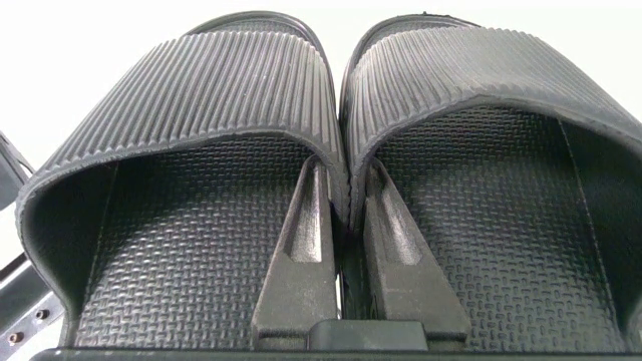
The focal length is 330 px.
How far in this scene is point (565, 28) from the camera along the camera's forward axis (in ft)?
1.32

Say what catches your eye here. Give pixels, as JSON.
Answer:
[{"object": "black slippers", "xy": [251, 149]}]
